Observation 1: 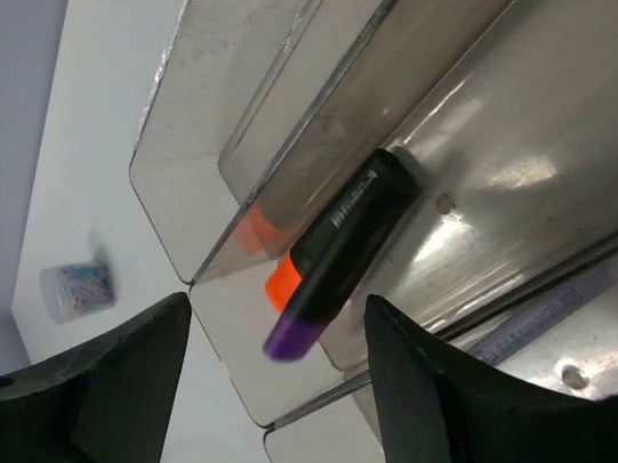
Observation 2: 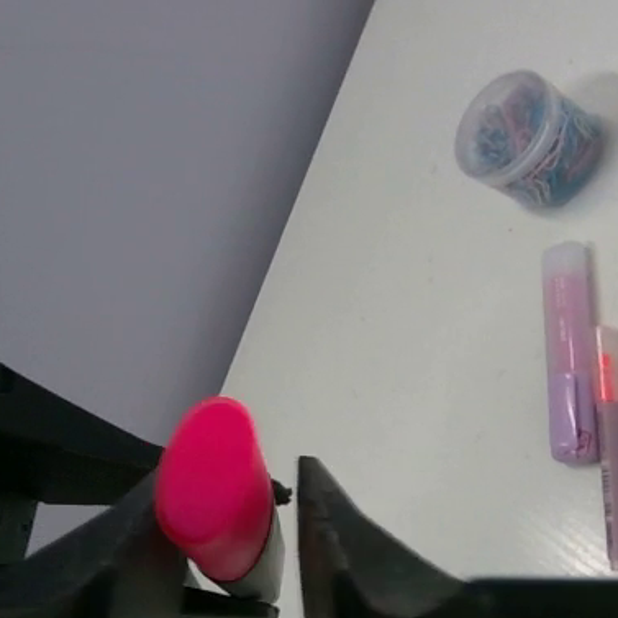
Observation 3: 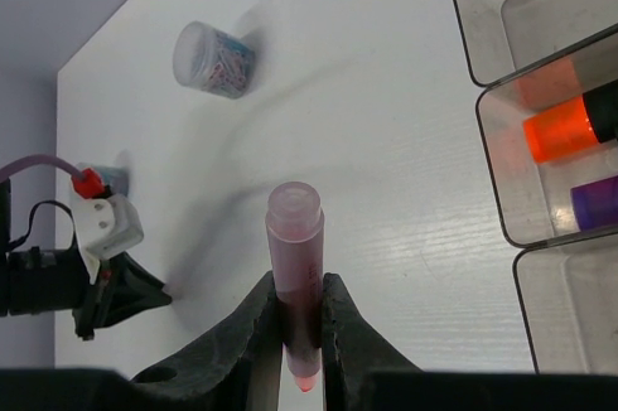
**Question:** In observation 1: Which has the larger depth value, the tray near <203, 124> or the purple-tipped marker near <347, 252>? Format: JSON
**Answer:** {"answer": "tray"}

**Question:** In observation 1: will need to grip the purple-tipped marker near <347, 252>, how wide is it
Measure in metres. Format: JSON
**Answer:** {"answer_m": 0.037}

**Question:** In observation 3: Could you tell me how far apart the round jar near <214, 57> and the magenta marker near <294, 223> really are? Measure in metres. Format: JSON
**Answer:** {"answer_m": 0.376}

